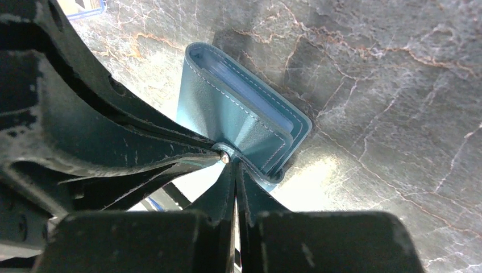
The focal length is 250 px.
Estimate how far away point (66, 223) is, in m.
0.033
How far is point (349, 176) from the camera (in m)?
0.123
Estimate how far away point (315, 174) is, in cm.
13.7
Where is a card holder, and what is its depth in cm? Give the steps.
Pixel: (231, 108)
Edge pixels: (182, 74), (291, 153)
Size in the image = √((291 − 182)² + (153 − 74)²) = 135 px
Real size ≈ 7.5 cm
Depth = focal length × real size / size in the image = 250 × 7.5 / 135 = 13.9 cm
